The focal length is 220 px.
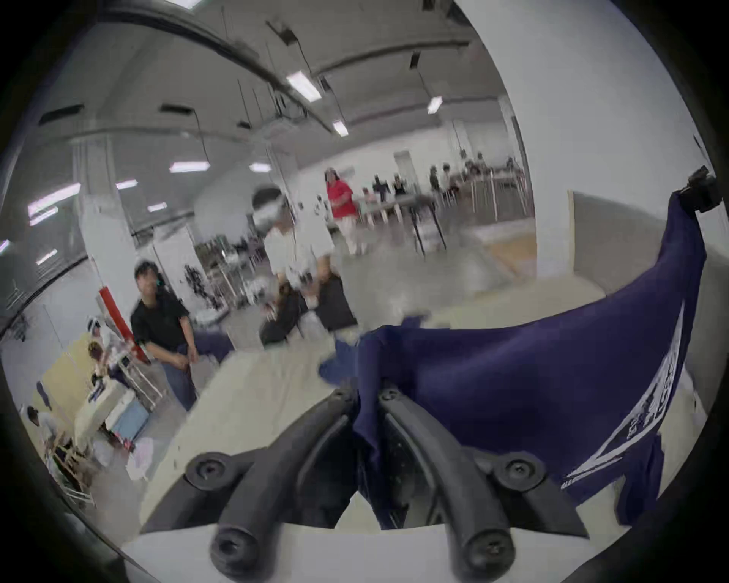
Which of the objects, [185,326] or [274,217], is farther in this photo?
[185,326]

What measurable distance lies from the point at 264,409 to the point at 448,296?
172.2 cm

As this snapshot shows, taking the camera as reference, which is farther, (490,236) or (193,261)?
(193,261)

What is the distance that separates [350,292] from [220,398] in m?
2.049

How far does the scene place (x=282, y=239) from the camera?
1198 mm

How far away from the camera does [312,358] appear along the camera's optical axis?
2.881ft

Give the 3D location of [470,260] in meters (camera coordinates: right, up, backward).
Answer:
(1.242, 0.372, -2.339)

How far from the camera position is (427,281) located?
2288mm

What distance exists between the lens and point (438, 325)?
31.57 inches

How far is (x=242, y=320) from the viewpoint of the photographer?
307.6 centimetres

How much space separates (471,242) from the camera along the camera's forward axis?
2.810 meters

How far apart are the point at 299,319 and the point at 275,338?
7.23 inches

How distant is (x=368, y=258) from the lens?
368.3 cm

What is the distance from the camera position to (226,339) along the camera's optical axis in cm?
137.3

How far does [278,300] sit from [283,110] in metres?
5.024

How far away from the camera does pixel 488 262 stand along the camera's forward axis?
6.995 feet

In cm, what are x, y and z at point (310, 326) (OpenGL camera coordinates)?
(-31.8, -20.0, -122.8)

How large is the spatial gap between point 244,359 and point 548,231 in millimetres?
1922

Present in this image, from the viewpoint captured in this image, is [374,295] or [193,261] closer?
[374,295]

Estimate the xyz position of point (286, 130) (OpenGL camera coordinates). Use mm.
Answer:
(-1904, 3925, -4043)

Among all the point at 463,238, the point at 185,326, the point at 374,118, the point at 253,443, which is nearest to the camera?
the point at 253,443

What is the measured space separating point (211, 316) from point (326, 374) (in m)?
3.451

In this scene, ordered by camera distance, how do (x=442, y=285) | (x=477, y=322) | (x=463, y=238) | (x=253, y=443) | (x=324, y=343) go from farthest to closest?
1. (x=463, y=238)
2. (x=442, y=285)
3. (x=324, y=343)
4. (x=477, y=322)
5. (x=253, y=443)
